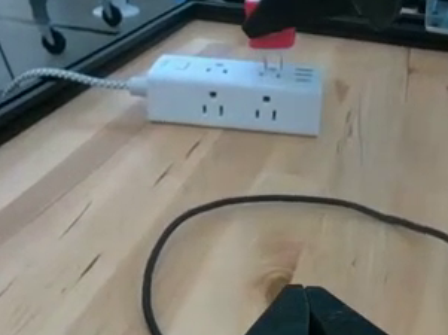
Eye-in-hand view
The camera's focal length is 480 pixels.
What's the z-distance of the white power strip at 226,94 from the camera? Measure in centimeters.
36.2 centimeters

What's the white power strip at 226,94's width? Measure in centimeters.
5.3 centimeters

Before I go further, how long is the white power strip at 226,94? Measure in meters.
0.134 meters

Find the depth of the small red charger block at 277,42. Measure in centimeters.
33.6 centimeters

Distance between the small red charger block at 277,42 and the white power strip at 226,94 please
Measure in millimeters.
54 millimeters

